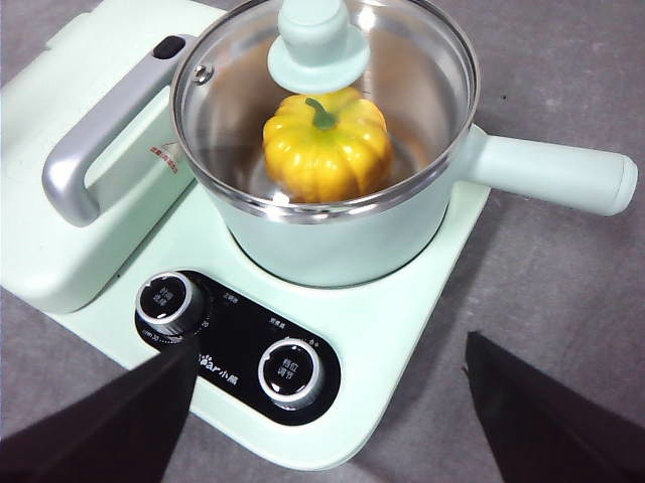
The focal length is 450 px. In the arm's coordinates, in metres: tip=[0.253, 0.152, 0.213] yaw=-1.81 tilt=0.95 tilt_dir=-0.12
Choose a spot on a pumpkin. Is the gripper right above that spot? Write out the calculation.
Pumpkin: at (327, 144)
Where the gripper would land: (370, 438)
Error right in the image ≈ -0.015 m
Error up in the image ≈ 0.148 m
Image right, in the arm's axes = (cos(yaw), sin(yaw)) = (cos(-1.81), sin(-1.81)) = (-0.237, -0.972)
Image up, in the arm's axes = (-sin(yaw), cos(yaw)) = (0.972, -0.237)
Move = error right × image right + error up × image up = -0.015 × (-0.237, -0.972) + 0.148 × (0.972, -0.237) = (0.147, -0.020) m
Target = tip + move = (0.253, 0.152) + (0.147, -0.020) = (0.400, 0.132) m
Distance to move = √(0.147² + (-0.020)²) = 0.148 m
Lined up (within 0.02 m)? 0.148 ≥ 0.02, so no
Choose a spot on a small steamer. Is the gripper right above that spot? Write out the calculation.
Small steamer: at (333, 236)
Where the gripper would land: (370, 438)
Error right in the image ≈ -0.009 m
Error up in the image ≈ 0.077 m
Image right, in the arm's axes = (cos(yaw), sin(yaw)) = (cos(-1.81), sin(-1.81)) = (-0.237, -0.972)
Image up, in the arm's axes = (-sin(yaw), cos(yaw)) = (0.972, -0.237)
Move = error right × image right + error up × image up = -0.009 × (-0.237, -0.972) + 0.077 × (0.972, -0.237) = (0.077, -0.010) m
Target = tip + move = (0.253, 0.152) + (0.077, -0.010) = (0.330, 0.142) m
Distance to move = √(0.077² + (-0.010)²) = 0.078 m
Lined up (within 0.02 m)? 0.078 ≥ 0.02, so no
